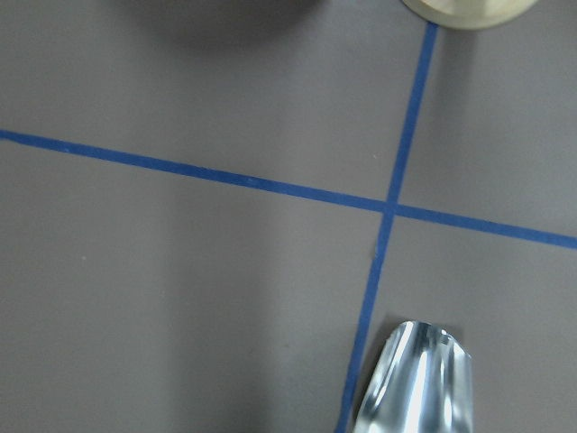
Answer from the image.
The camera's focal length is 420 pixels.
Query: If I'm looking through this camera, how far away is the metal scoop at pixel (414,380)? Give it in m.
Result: 0.351
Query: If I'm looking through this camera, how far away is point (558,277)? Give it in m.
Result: 0.358
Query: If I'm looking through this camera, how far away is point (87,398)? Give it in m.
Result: 0.384
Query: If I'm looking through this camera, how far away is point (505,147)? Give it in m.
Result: 0.351
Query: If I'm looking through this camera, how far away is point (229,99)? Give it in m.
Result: 0.358
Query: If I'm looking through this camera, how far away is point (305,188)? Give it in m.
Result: 0.361
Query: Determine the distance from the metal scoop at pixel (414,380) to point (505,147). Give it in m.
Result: 0.211
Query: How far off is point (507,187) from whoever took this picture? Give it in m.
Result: 0.354
